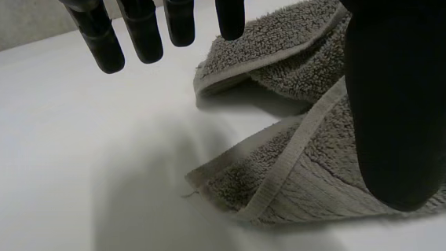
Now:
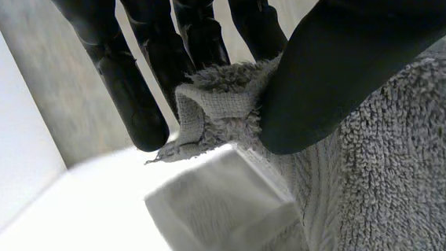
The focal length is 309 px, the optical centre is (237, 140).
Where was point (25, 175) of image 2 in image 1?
out of view
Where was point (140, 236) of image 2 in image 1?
[50, 107]
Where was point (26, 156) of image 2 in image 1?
out of view
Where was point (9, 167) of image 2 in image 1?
out of view
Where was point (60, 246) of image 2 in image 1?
out of view
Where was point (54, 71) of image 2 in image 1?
out of view
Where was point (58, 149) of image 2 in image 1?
out of view
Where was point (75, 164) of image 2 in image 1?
out of view
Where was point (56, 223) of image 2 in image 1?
out of view
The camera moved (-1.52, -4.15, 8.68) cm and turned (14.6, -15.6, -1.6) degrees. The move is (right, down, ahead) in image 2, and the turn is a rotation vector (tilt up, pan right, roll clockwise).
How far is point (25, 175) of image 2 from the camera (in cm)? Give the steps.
Match in image 1: out of view, so can't triangulate
Depth by eye ≈ 51.4 cm
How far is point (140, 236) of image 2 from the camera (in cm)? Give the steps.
Match in image 1: (50, 107)
Lens distortion: small
Corrected for the turn = (50, 107) rotated by (-14.6, 15.6, 1.6) degrees = (150, 182)
Shift in y = 182 - 236 = -54 px
Pixels from centre = 182 - 140 = 42 px
Depth = (focal length × move down - pixels from centre × move ahead) / shift = (309 × (-4.15) - 42 × 8.68) / (-54) = (-1282.35 - 364.56) / (-54) = -1646.91 / (-54) = 30.5 cm
